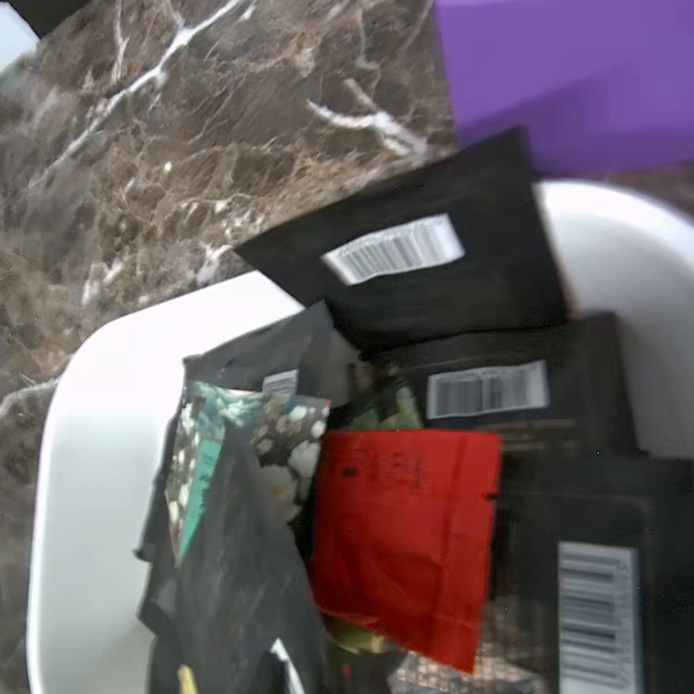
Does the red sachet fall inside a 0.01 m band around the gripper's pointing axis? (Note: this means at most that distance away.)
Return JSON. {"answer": false}
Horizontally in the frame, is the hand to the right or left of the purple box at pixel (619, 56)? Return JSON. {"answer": "left"}
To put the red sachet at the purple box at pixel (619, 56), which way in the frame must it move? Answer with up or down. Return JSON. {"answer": "up"}
